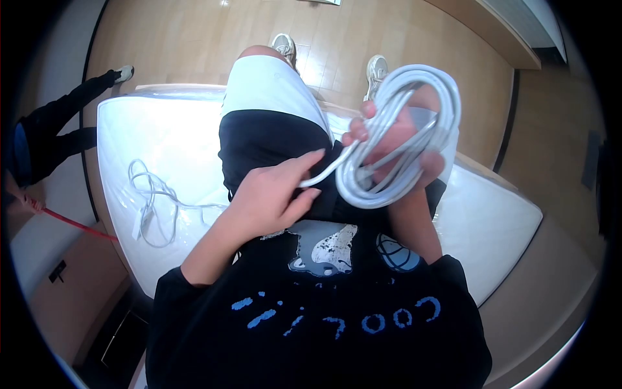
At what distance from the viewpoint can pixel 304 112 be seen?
32.5 centimetres

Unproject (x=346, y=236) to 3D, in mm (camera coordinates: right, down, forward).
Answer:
(54, 67, 280)

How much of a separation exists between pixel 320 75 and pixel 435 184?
0.710 meters

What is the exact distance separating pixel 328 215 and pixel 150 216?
0.636 meters

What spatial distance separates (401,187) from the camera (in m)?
0.210

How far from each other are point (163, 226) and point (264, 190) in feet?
1.913

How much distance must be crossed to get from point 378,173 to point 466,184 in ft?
1.369

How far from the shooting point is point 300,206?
248mm

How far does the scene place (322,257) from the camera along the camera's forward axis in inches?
10.70

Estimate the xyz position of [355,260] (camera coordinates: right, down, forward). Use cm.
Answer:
(6.8, 10.3, 27.4)

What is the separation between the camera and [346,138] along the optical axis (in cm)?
22.7

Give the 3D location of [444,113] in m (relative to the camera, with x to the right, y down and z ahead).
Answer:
(0.139, -0.079, 0.160)

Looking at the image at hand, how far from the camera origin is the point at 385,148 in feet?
0.802

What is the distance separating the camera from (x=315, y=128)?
1.107 ft

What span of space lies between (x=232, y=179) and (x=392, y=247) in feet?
0.933

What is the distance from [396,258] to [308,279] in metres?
0.131

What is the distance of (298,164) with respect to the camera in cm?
22.6

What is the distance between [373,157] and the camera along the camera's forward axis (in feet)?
0.835

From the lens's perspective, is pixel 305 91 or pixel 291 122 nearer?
pixel 291 122
